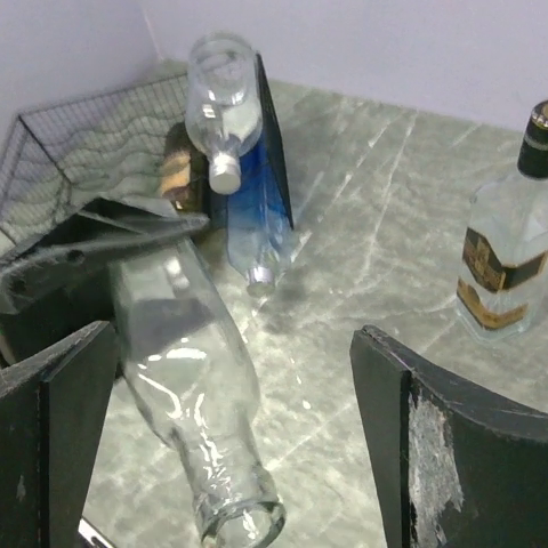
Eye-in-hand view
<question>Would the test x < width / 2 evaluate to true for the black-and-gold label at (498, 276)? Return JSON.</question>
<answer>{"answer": "no"}</answer>
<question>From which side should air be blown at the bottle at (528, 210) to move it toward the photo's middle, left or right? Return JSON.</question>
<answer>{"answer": "right"}</answer>
